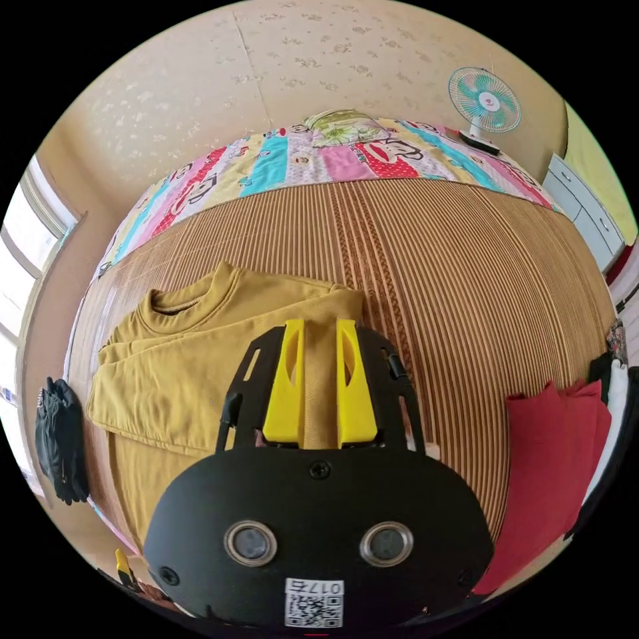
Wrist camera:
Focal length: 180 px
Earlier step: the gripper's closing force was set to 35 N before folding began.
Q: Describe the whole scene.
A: A black gripper with yellow fingers is held over a mustard-yellow long-sleeved top that lies partly folded on a bed with a brown striped mat. Red, white and black fabric items lie on the right, and something black hangs at the left edge. A colorful patterned cloth, a small fan and a patterned wall are at the back.
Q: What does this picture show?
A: It shows a gripper with yellow fingers above a mustard-yellow top on a bed covered with a brown striped mat.
Q: Report the depth value at the mat located at (426,266). Tell me briefly.
A: The camera is 238mm from the mat located at (426,266).
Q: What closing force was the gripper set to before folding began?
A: 35 N
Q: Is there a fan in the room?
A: Yes, there is a small fan at the back.
